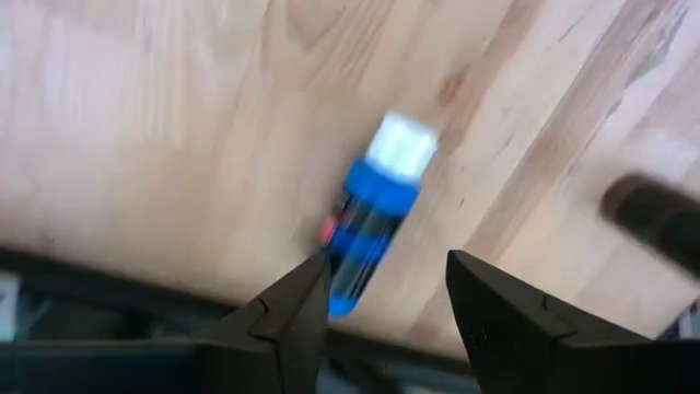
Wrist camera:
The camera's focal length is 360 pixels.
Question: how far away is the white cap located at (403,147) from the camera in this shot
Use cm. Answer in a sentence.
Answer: From the viewpoint of this photo, the white cap located at (403,147) is 17.1cm away.

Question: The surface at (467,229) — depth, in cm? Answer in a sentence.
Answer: Looking through the camera, the surface at (467,229) is about 21.2cm away.

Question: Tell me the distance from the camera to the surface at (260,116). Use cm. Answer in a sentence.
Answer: Relative to the camera, the surface at (260,116) sits at a depth of 16.9cm.

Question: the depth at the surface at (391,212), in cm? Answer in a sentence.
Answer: Looking through the camera, the surface at (391,212) is about 17.5cm away.

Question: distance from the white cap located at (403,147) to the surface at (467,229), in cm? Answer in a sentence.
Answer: Going straight from the white cap located at (403,147) to the surface at (467,229) covers 7.4cm.

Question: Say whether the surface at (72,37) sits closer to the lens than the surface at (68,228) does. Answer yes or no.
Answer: Yes

